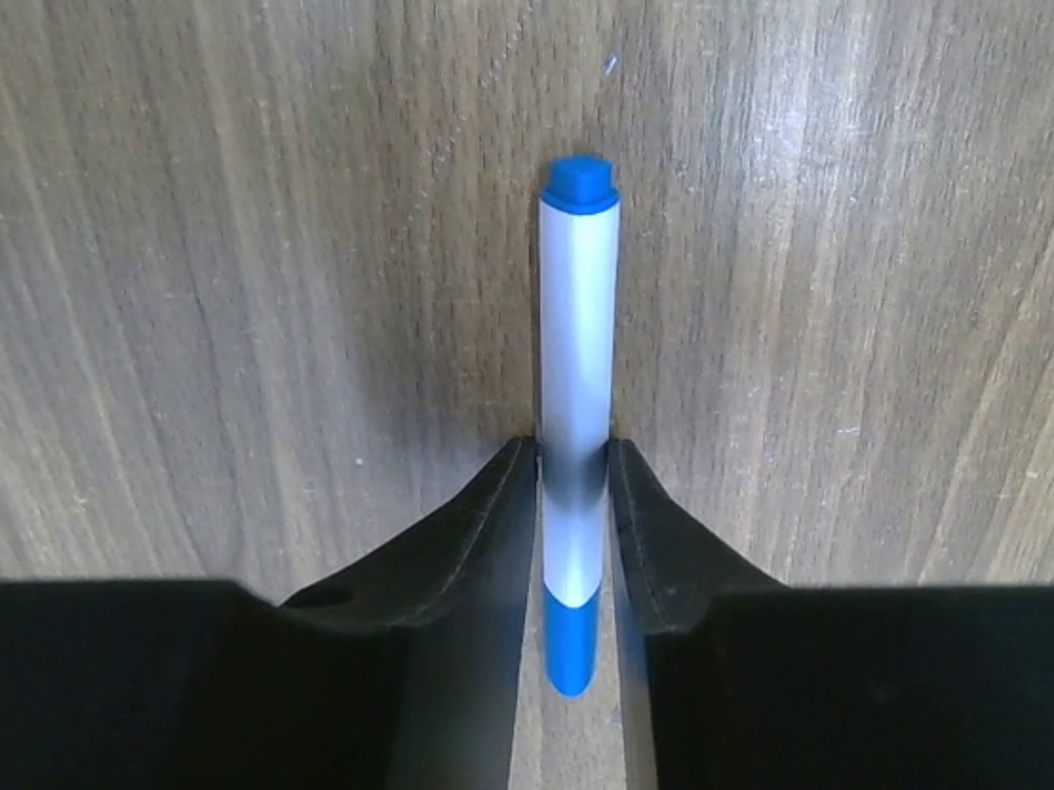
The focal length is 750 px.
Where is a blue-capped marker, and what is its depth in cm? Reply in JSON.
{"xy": [579, 212], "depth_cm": 12.0}
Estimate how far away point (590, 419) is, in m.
0.140
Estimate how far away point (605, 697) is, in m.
0.191
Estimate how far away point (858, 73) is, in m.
0.123
